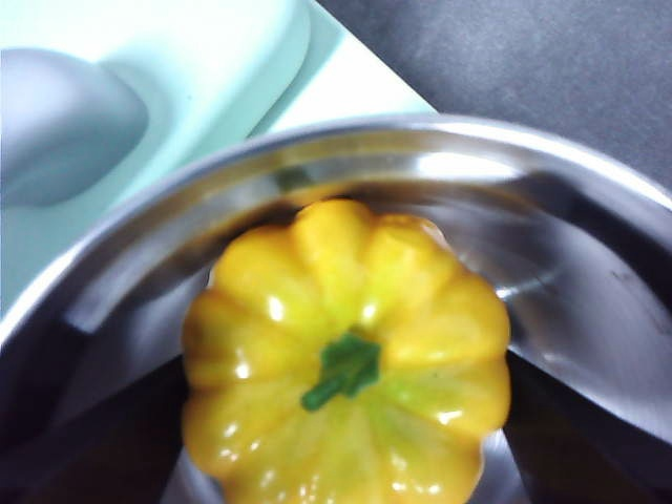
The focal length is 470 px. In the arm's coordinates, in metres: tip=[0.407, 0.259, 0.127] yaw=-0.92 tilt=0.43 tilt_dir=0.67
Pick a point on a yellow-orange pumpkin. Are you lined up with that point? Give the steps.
Yellow-orange pumpkin: at (345, 356)
Spot straight below the gripper: (348, 364)
Error right in the picture ≈ -0.001 m
Error up in the picture ≈ 0.007 m
Picture right, in the arm's axes = (cos(yaw), sin(yaw)) = (cos(-0.92), sin(-0.92)) = (0.606, -0.796)
Picture up, in the arm's axes = (-sin(yaw), cos(yaw)) = (0.796, 0.606)
Move = error right × picture right + error up × picture up = -0.001 × (0.606, -0.796) + 0.007 × (0.796, 0.606) = (0.005, 0.005) m
New position = tip + move = (0.407, 0.259) + (0.005, 0.005) = (0.412, 0.264) m
Length of the move = √(0.005² + 0.005²) = 0.007 m
Lined up (within 0.02 m)? 0.007 < 0.02, so yes
